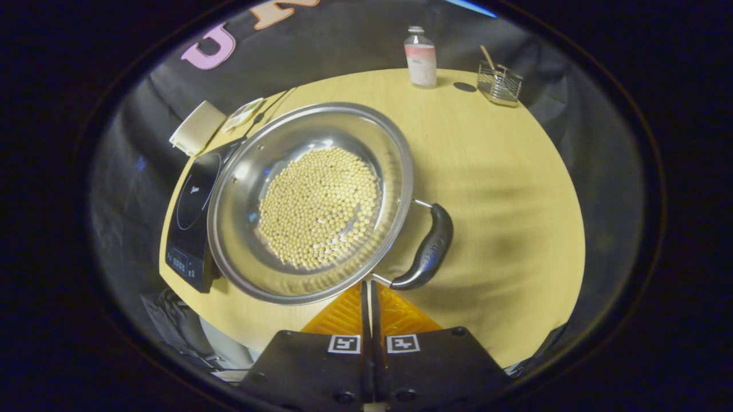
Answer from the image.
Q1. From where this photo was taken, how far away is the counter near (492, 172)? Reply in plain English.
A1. Estimated at 23.2 centimeters.

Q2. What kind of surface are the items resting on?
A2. A light wood-coloured table

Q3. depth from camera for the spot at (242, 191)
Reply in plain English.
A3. Roughly 26.6 centimeters from the viewpoint.

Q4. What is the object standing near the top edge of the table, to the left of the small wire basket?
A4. A bottle

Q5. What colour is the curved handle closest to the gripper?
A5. The handle is black.

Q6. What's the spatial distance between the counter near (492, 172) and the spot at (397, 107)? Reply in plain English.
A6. Close to 24.2 centimeters.

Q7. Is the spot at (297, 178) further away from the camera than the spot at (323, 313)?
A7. yep

